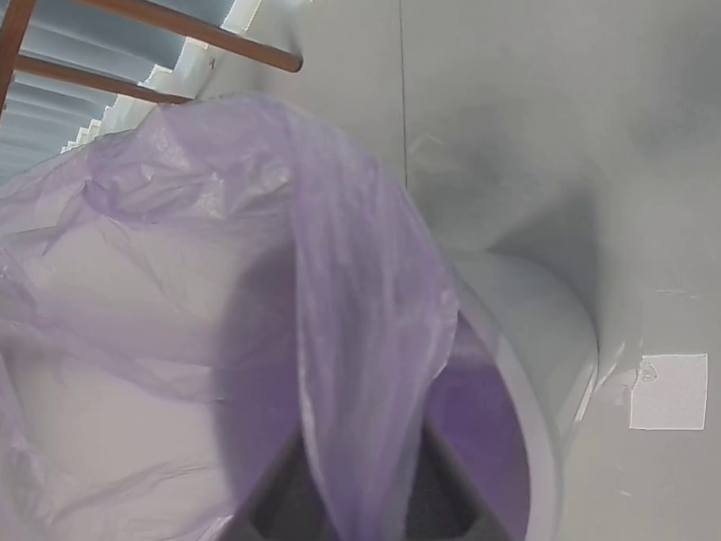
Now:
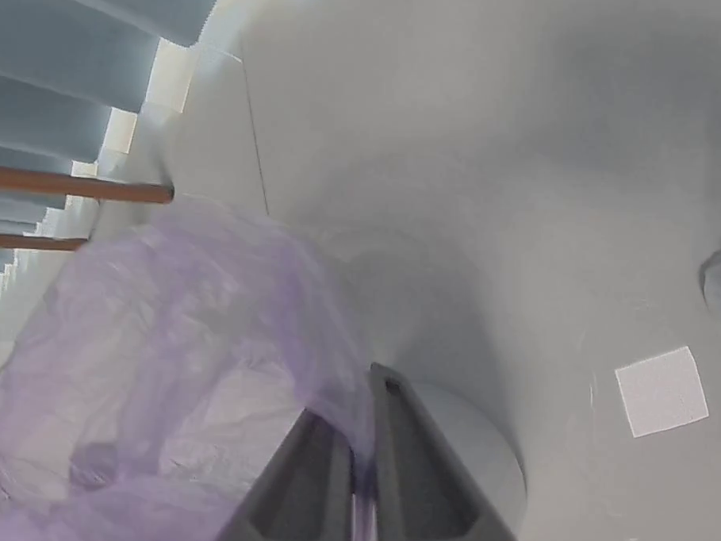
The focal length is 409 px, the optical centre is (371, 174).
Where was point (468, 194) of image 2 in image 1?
[604, 105]
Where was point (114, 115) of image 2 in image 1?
out of view
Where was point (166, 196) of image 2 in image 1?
[296, 69]
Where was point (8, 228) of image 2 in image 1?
[111, 82]
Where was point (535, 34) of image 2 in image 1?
out of view
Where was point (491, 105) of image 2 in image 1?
[638, 36]
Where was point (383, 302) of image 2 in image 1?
[505, 185]
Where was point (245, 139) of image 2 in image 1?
[390, 25]
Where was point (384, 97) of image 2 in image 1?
[540, 9]
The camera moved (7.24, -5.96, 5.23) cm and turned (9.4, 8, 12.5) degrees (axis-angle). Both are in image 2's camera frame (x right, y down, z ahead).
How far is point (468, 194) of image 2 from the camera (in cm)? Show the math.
In image 1: (604, 105)
Lens distortion: too large to triangulate
Estimated depth ≈ 32.3 cm
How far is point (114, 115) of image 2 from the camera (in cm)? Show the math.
In image 1: out of view, so can't triangulate
Estimated depth ≈ 71.1 cm
